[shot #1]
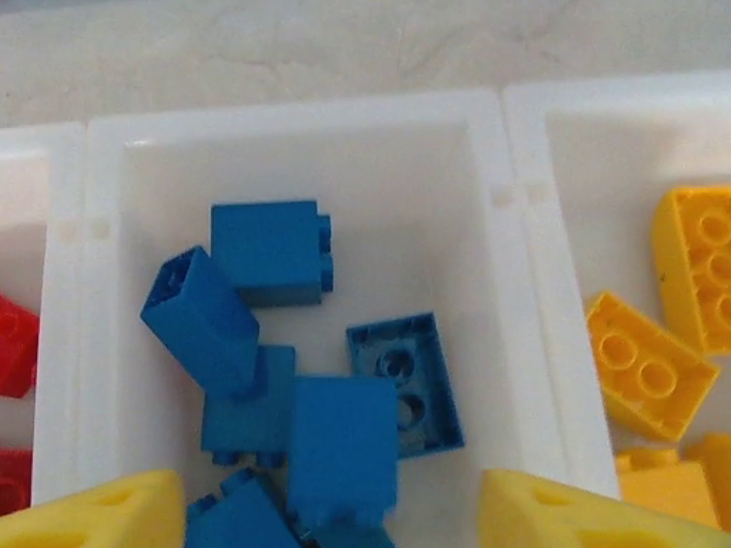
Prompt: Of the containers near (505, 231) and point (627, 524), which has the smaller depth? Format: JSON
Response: {"value": "point (627, 524)"}

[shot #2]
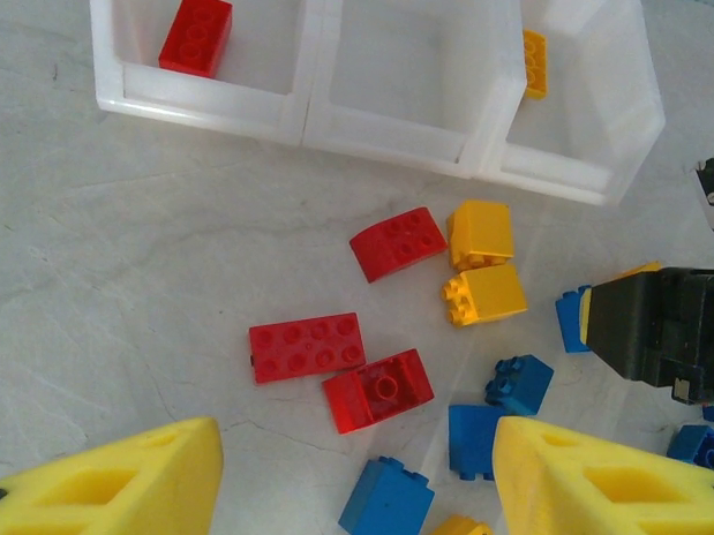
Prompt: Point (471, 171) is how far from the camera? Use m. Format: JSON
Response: {"value_m": 0.312}

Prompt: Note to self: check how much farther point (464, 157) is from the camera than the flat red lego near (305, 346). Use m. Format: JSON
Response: {"value_m": 0.049}

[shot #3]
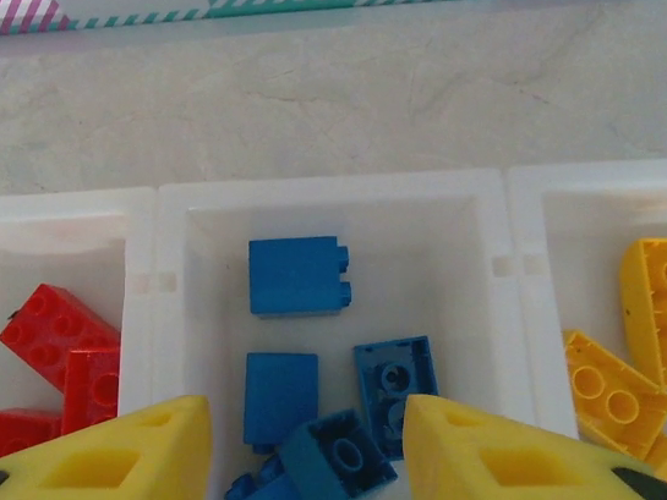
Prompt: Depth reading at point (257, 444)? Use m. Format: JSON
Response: {"value_m": 0.204}

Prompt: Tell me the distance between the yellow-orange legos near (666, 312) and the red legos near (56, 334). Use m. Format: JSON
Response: {"value_m": 0.268}

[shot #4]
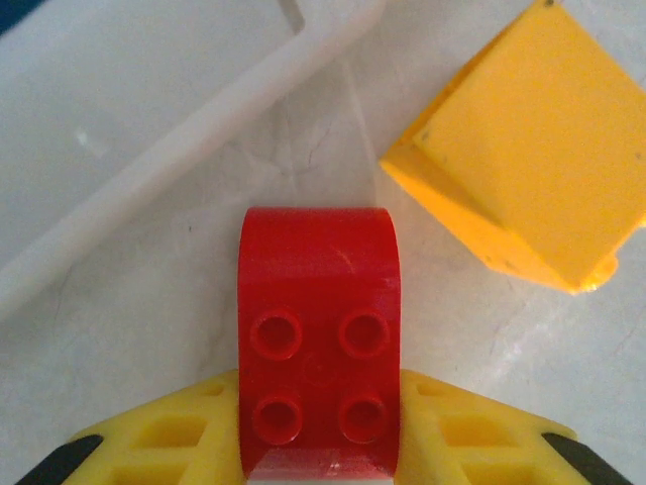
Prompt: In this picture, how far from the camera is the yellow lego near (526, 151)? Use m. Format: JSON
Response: {"value_m": 0.064}

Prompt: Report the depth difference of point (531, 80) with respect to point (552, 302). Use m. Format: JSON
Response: {"value_m": -0.036}

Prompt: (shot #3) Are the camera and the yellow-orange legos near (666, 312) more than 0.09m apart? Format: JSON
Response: {"value": true}

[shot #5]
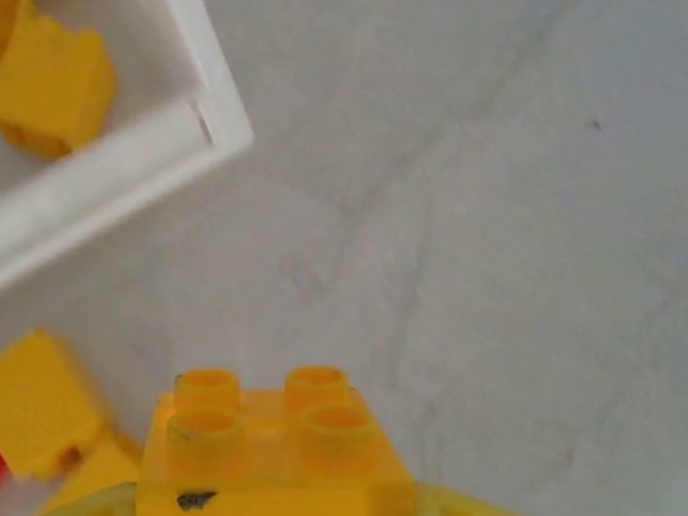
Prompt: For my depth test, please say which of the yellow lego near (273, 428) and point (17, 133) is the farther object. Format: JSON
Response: {"value": "point (17, 133)"}

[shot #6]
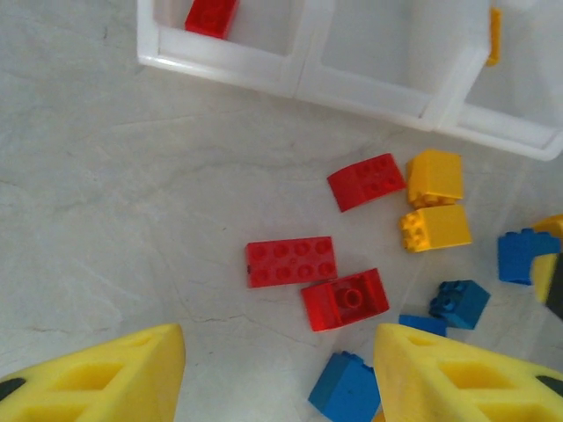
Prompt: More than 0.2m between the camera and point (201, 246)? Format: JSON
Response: {"value": true}

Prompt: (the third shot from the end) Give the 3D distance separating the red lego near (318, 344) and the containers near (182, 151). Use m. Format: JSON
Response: {"value_m": 0.041}

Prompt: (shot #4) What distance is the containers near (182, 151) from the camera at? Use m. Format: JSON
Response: {"value_m": 0.061}

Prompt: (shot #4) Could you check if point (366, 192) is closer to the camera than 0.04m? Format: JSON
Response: {"value": false}

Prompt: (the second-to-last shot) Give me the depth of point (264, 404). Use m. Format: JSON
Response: {"value_m": 0.099}

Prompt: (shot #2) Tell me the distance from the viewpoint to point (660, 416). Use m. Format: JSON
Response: {"value_m": 0.327}

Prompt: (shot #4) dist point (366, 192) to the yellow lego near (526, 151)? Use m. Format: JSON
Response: {"value_m": 0.038}

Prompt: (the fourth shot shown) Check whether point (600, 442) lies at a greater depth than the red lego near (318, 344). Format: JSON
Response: {"value": true}

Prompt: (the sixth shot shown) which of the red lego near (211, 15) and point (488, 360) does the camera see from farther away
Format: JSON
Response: {"value": "red lego near (211, 15)"}

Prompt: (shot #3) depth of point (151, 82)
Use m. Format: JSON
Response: {"value_m": 0.262}

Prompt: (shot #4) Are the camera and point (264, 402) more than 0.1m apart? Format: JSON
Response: {"value": false}

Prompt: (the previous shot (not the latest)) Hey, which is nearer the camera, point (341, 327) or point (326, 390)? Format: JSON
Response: {"value": "point (326, 390)"}

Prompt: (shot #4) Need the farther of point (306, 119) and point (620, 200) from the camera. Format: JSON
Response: {"value": "point (306, 119)"}

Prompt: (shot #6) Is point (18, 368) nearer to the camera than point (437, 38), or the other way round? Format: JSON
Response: {"value": "point (18, 368)"}

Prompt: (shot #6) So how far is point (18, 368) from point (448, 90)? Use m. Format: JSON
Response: {"value_m": 0.360}

